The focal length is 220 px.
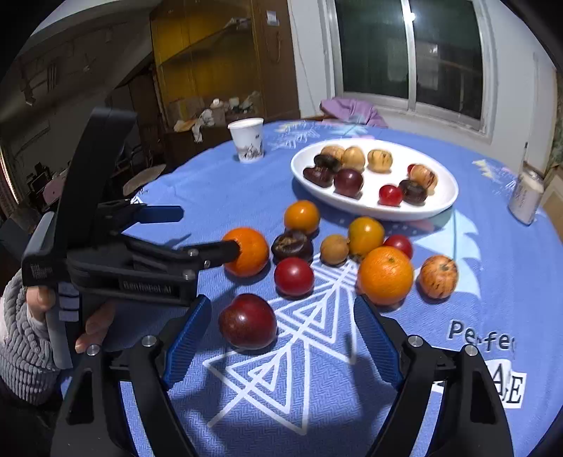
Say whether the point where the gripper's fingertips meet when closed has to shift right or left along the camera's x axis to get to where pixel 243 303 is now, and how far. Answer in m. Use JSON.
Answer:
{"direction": "left", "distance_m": 0.027}

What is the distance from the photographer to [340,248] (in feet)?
0.622

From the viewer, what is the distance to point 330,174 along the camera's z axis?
0.289 meters

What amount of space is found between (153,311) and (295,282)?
0.140 m

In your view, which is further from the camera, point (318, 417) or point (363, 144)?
point (363, 144)

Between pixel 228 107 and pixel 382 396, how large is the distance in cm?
197.5

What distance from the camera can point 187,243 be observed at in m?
0.249

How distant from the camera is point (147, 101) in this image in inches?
104.33

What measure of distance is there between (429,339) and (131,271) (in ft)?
0.671

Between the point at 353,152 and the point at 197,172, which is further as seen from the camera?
the point at 197,172

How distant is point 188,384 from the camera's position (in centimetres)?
12.3

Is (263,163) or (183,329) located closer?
(183,329)

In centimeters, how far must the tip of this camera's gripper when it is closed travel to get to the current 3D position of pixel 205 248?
6.2

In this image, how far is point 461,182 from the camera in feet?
0.994

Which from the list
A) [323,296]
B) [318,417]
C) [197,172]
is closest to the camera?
[318,417]

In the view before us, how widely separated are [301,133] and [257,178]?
0.307 m

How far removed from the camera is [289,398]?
0.377ft

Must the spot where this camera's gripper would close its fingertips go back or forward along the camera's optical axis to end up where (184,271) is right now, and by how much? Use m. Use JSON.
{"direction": "back", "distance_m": 0.023}

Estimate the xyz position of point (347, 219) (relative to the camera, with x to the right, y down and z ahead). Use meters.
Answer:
(0.078, -0.025, 0.251)

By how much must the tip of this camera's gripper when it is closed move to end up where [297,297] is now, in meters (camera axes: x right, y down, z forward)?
(0.012, 0.012, 0.050)

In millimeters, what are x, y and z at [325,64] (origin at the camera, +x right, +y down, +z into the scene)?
(293, -1202, 1097)

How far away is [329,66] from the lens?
1131 mm

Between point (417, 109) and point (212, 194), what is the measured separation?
1.477 m

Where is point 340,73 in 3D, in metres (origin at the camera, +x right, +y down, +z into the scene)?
(0.420, -1.212, 1.189)

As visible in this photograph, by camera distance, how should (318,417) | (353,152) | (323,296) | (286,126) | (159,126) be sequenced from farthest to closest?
(159,126)
(286,126)
(353,152)
(323,296)
(318,417)

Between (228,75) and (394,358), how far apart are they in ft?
6.575

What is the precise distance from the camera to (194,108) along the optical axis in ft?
5.345
